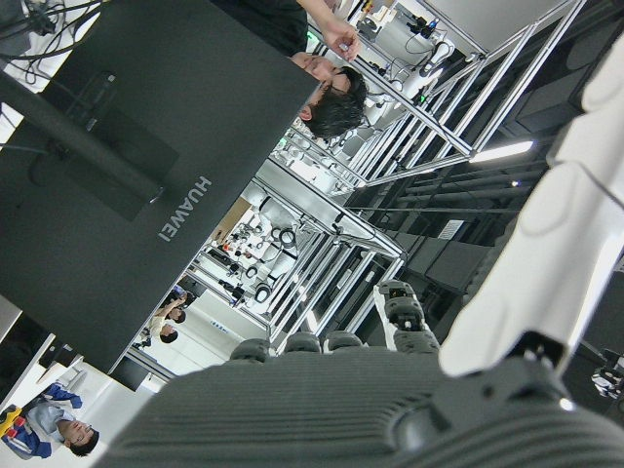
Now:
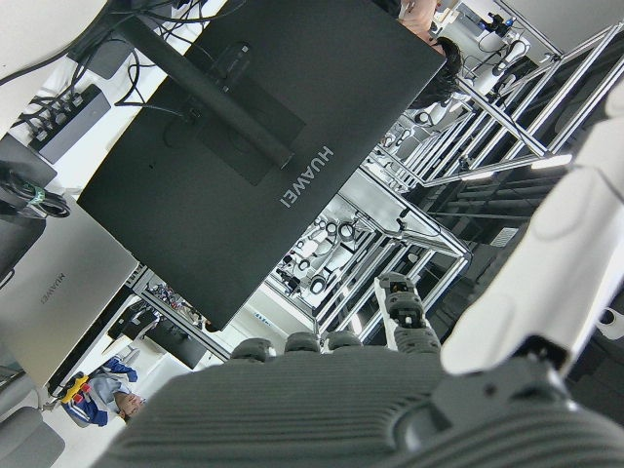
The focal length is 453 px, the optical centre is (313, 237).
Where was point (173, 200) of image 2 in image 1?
[45, 241]
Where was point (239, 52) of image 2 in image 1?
[105, 81]
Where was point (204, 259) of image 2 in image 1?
[82, 301]
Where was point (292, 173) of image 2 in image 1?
[168, 206]
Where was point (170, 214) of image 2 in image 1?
[42, 255]
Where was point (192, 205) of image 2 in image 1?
[66, 245]
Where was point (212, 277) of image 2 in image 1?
[92, 319]
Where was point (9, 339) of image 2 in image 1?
out of view
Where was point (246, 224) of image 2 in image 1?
[124, 262]
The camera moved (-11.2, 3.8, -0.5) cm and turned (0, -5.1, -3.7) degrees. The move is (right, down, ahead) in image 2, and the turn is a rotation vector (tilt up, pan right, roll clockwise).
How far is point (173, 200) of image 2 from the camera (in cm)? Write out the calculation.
Match in image 1: (45, 241)
Lens distortion: small
Without the rotation = (45, 241) rotated by (0, 5.1, 3.7) degrees = (97, 226)
Shift in x = 97 − 173 = -76 px
Pixels from centre = 97 − 313 = -216 px
Depth = (focal length × move right − pixels from centre × move ahead) / shift = (453 × (-11.2) − (-216) × (-0.5)) / (-76) = (-5073.6 − 108) / (-76) = -5181.6 / (-76) = 68.2 cm
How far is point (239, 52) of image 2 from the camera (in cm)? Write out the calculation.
Match in image 1: (105, 81)
Lens distortion: small
Without the rotation = (105, 81) rotated by (0, 5.1, 3.7) degrees = (162, 75)
Shift in x = 162 − 239 = -77 px
Pixels from centre = 162 − 313 = -151 px
Depth = (focal length × move right − pixels from centre × move ahead) / shift = (453 × (-11.2) − (-151) × (-0.5)) / (-77) = (-5073.6 − 75.5) / (-77) = -5149.1 / (-77) = 66.9 cm
